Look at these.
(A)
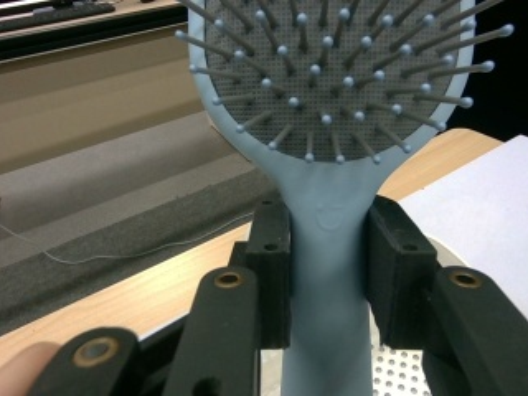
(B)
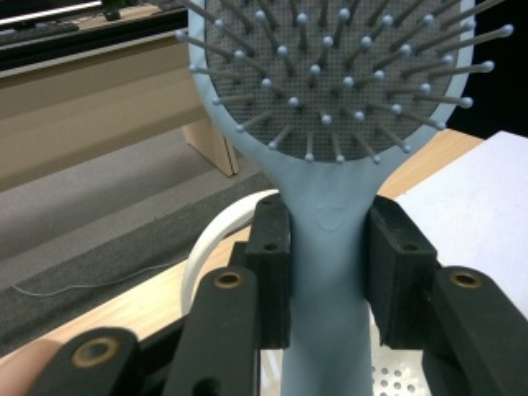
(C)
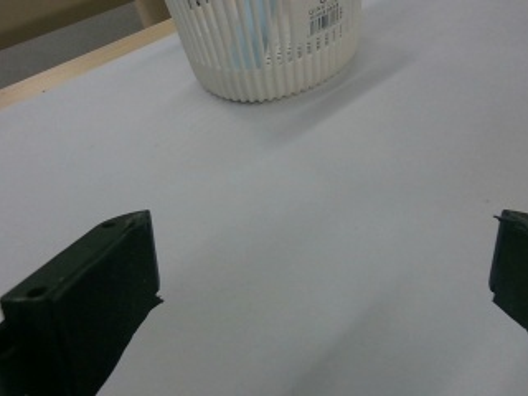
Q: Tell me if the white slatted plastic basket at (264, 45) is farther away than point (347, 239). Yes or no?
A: Yes.
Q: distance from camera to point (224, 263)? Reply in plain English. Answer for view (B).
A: 389 millimetres or so.
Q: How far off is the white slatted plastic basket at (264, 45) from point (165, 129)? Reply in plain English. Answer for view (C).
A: Best guess: 102 millimetres.
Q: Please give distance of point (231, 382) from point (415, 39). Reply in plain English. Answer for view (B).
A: Close to 77 millimetres.
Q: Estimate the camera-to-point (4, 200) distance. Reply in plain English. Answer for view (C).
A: The depth is 263 millimetres.
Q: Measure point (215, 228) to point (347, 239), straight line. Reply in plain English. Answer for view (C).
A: It comes to 77 millimetres.
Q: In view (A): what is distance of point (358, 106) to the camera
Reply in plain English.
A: That's 82 millimetres.
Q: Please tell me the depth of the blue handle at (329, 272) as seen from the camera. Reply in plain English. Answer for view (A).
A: The blue handle at (329, 272) sits about 93 millimetres away.
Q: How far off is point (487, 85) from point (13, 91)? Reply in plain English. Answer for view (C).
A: I get 473 millimetres.
